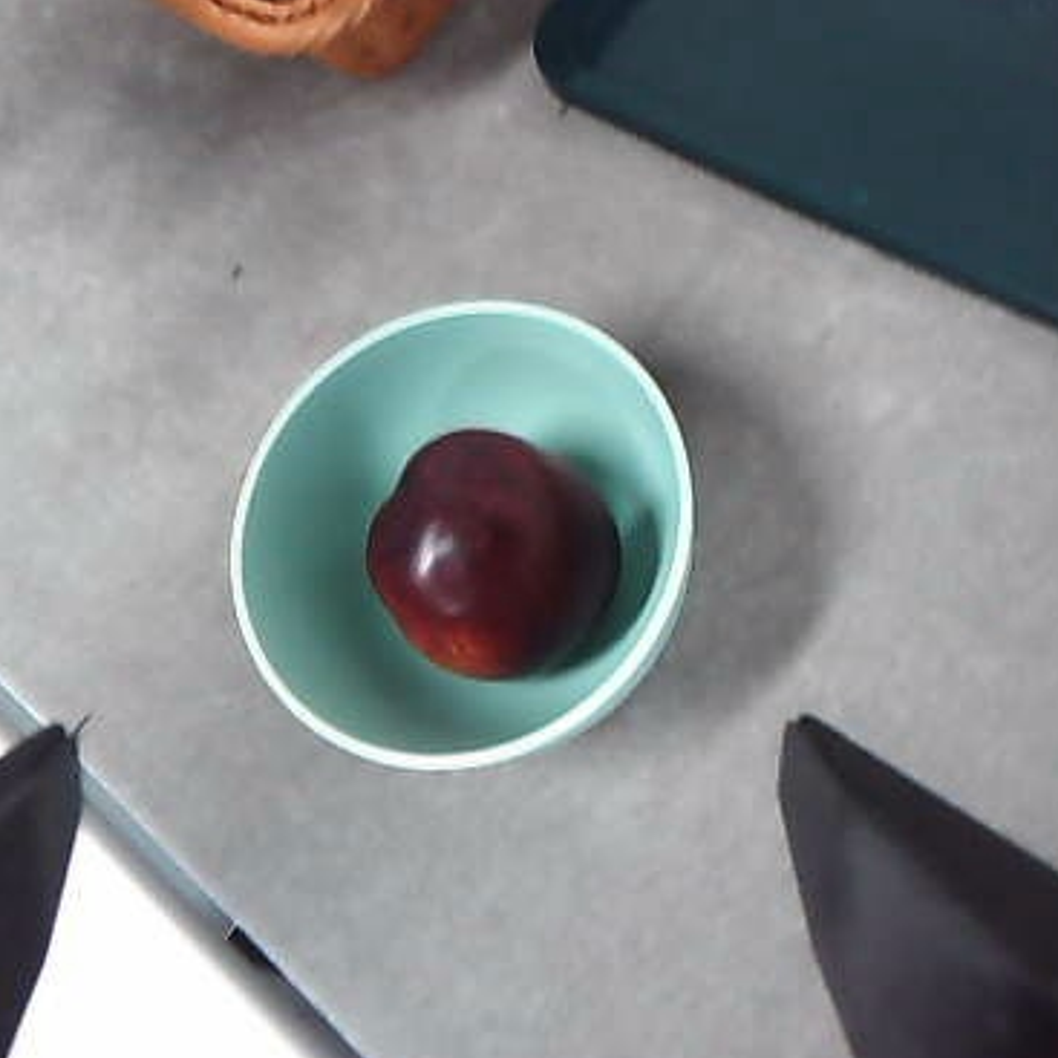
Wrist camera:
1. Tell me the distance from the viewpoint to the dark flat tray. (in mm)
366 mm
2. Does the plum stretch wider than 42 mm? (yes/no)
yes
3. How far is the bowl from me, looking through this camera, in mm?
348 mm
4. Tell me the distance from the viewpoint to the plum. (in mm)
306 mm
